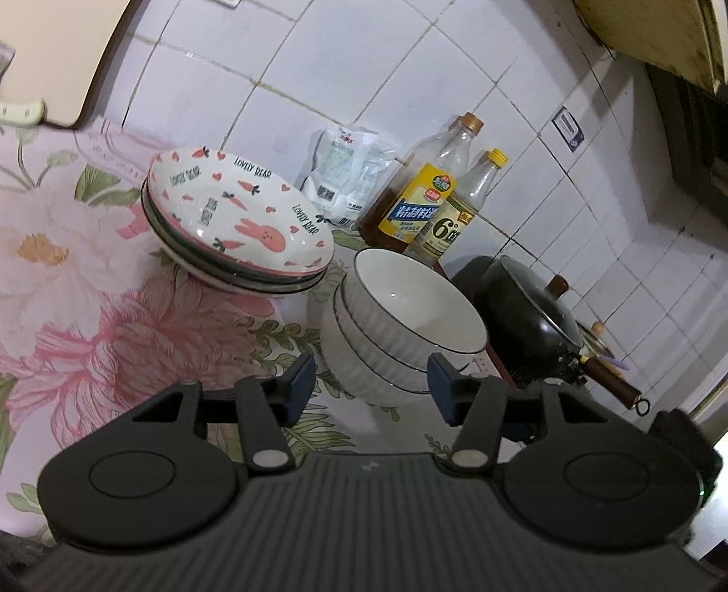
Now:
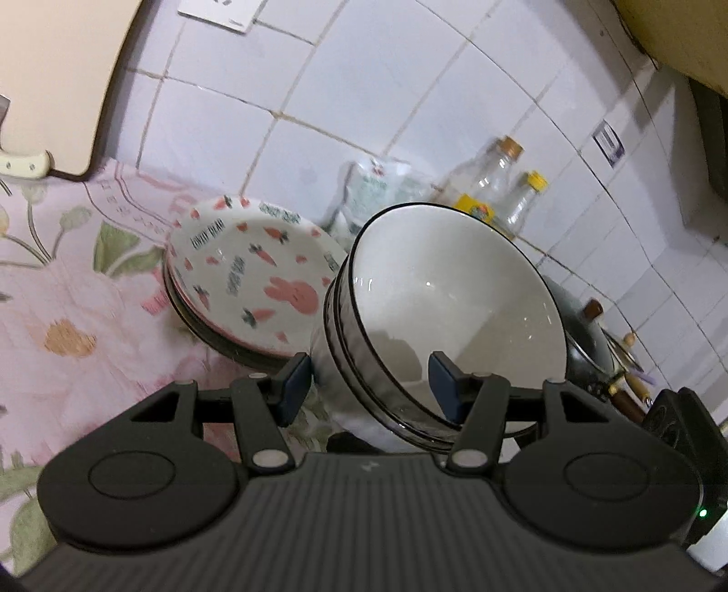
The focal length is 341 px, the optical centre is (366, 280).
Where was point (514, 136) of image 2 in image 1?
[475, 113]
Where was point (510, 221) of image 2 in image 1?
[472, 196]
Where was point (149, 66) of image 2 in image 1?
[145, 33]
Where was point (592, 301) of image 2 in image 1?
[557, 277]
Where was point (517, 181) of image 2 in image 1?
[479, 159]
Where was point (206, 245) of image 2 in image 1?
[182, 185]
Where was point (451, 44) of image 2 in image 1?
[416, 28]
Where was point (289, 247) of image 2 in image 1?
[259, 198]
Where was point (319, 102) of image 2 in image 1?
[295, 73]
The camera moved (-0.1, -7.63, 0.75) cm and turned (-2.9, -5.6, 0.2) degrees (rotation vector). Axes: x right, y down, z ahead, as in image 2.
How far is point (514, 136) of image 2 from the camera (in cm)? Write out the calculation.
Same point in image 1: (475, 113)
Lens distortion: too large to triangulate
Estimated depth: about 45.3 cm
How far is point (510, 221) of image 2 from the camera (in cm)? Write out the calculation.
Same point in image 1: (472, 196)
Lens distortion: too large to triangulate
Estimated depth: about 51.1 cm
